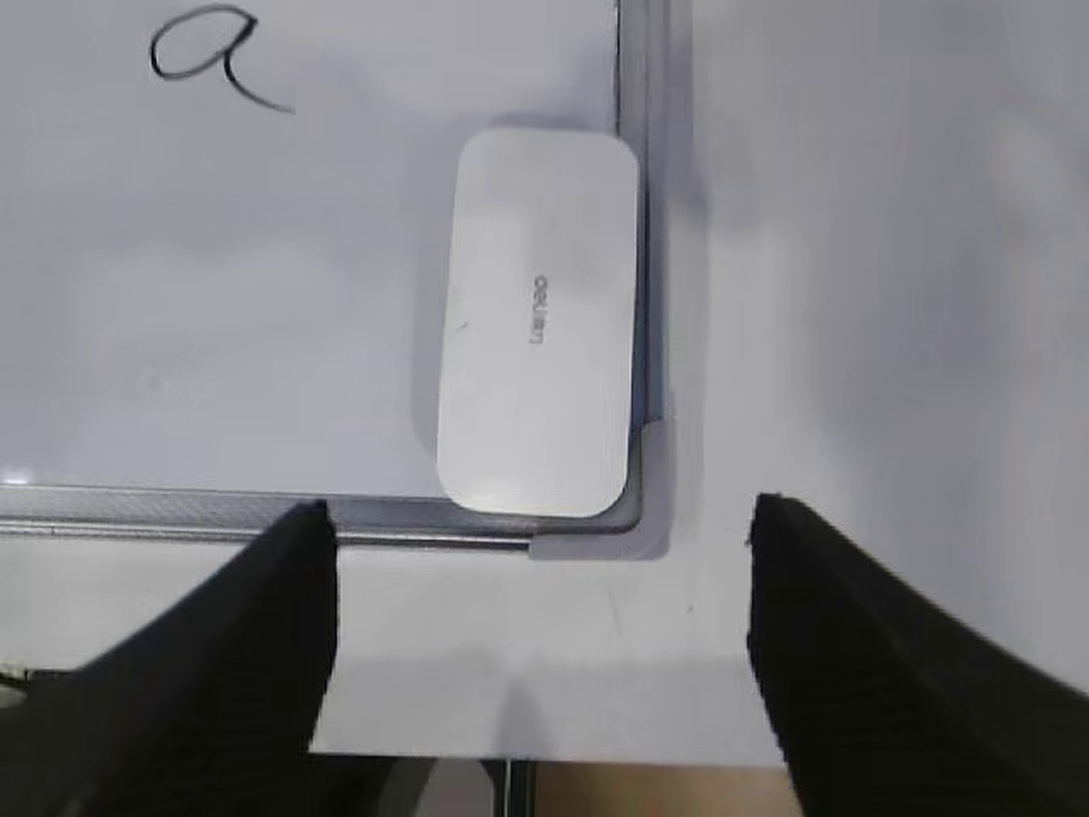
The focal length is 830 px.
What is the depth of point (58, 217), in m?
0.31
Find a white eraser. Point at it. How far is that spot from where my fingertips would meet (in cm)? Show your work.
Where the fingertips would meet: pixel (540, 552), depth: about 12.1 cm
White eraser: pixel (535, 399), depth: about 26.3 cm
Ahead = object depth - fingertip depth = 26.3 - 12.1 = 14.2 cm
Right of the fingertips: about -0.3 cm
Down from the fingertips: about -1.9 cm
Distance = sqrt(ahead^2 + right^2 + down^2) = sqrt(14.2^2 + (-0.3)^2 + (-1.9)^2) = 14.3 cm
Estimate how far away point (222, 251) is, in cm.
30.9
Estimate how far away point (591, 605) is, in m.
0.29
